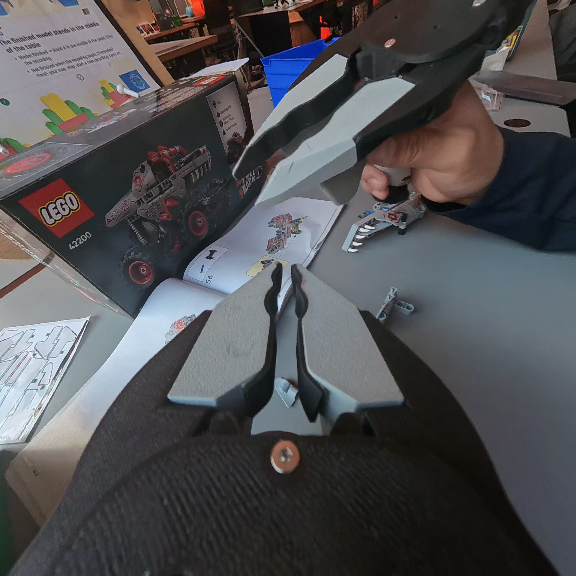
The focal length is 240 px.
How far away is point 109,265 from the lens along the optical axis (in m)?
0.20

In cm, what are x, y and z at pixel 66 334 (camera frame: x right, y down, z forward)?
(-23.3, 4.9, 25.4)

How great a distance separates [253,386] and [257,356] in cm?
1.0

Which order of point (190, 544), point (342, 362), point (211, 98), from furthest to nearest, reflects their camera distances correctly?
point (211, 98), point (342, 362), point (190, 544)

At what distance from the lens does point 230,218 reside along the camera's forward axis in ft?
1.09

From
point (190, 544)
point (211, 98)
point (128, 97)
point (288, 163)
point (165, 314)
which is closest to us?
point (190, 544)

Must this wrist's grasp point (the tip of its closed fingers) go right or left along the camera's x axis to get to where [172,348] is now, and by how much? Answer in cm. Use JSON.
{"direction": "left", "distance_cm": 3.8}

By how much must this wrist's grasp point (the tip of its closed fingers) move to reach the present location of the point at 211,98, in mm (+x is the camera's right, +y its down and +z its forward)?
(-80, -186, 103)

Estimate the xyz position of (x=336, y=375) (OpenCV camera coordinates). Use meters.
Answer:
(0.014, 0.026, 0.071)

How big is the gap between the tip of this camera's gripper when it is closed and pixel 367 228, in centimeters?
14.5

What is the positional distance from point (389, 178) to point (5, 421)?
15.01 inches

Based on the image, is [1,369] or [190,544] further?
[1,369]

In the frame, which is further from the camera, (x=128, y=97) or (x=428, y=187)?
(x=128, y=97)

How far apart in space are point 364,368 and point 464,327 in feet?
0.57

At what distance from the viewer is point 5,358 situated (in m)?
0.24

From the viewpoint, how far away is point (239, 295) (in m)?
0.10

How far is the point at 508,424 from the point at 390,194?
186mm

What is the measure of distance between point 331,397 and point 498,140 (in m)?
0.23

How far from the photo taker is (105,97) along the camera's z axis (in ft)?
0.99

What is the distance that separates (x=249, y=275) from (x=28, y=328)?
0.25 metres

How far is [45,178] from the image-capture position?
0.516ft

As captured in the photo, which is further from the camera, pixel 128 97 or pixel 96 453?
pixel 128 97

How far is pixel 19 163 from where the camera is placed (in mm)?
183

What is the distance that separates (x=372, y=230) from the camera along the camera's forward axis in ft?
0.85

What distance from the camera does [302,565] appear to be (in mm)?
38

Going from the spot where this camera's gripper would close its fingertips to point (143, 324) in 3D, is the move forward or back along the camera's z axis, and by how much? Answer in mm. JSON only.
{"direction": "forward", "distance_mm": 79}

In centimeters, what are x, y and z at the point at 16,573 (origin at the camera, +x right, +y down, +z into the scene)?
(-4.4, 4.6, 3.9)
